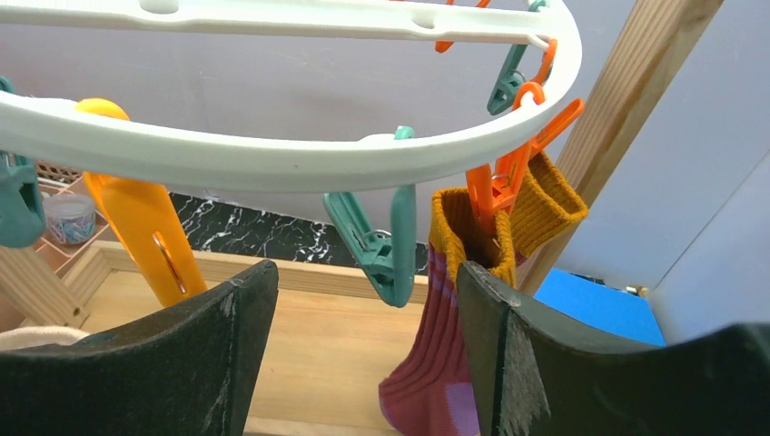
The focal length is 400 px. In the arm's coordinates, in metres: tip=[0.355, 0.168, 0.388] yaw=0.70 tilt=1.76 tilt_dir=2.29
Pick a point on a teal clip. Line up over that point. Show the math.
Teal clip: pixel (380, 249)
Spot straight below the gripper: (365, 268)
Offset right in the picture ≈ 0.006 m
Offset up in the picture ≈ 0.004 m
Picture right, in the arm's axes = (cos(yaw), sin(yaw)) = (cos(0.70), sin(0.70)) = (0.765, 0.644)
Picture up, in the arm's axes = (-sin(yaw), cos(yaw)) = (-0.644, 0.765)
Move = offset right × picture right + offset up × picture up = 0.006 × (0.765, 0.644) + 0.004 × (-0.644, 0.765) = (0.002, 0.007) m
Target = tip + move = (0.355, 0.168) + (0.002, 0.007) = (0.357, 0.175) m
Length of the move = √(0.002² + 0.007²) = 0.007 m
Lined up before moving (within 0.02 m)? 0.007 < 0.02, so yes
